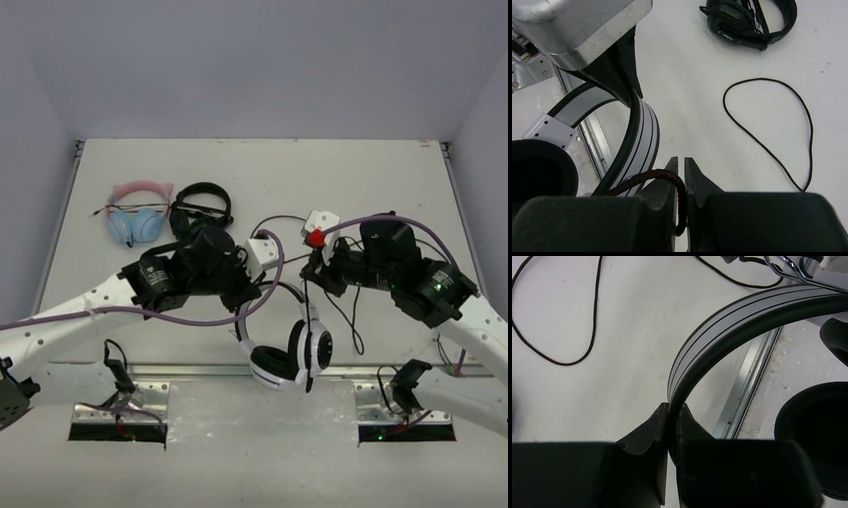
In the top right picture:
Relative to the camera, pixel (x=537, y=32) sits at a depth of 0.094 m.
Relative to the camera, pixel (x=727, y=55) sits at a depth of 0.455 m.
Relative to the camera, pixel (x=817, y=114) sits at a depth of 0.437 m.
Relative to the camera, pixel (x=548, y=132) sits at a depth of 0.221 m.
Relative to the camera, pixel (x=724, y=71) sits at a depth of 0.447 m.
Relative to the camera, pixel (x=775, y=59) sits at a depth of 0.460 m.
